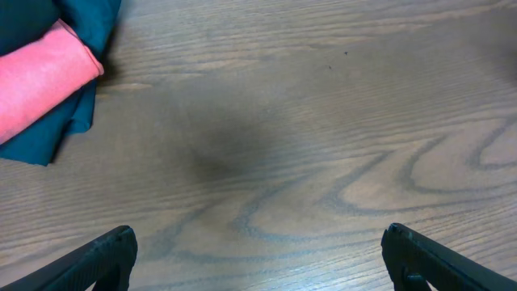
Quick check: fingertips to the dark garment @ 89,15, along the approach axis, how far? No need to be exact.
around 31 centimeters
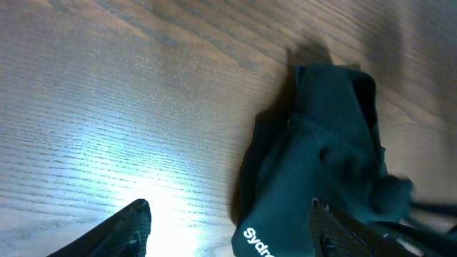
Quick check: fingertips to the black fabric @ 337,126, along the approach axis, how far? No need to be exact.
around 14 centimeters
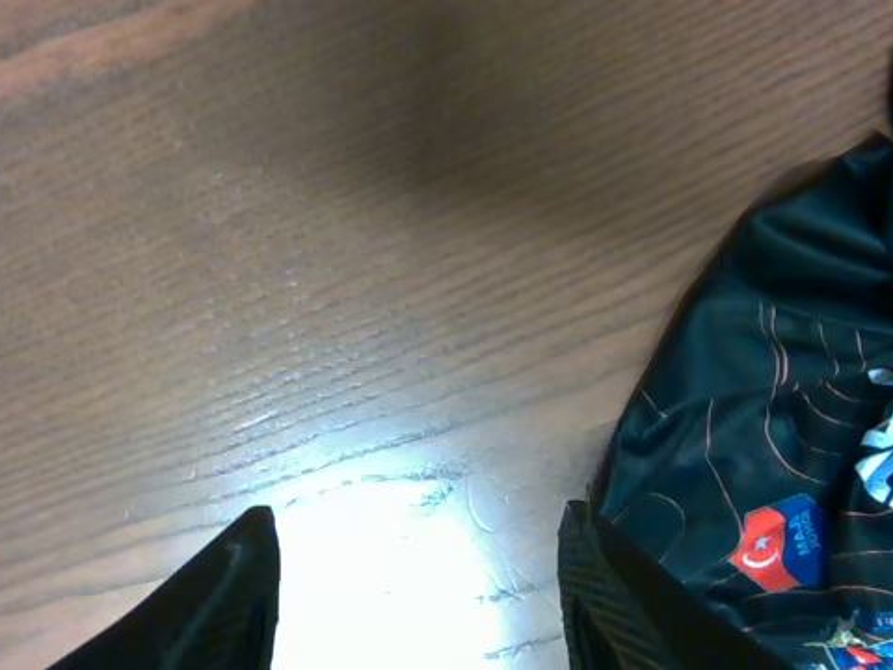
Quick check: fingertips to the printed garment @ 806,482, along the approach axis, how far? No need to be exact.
around 10 centimeters
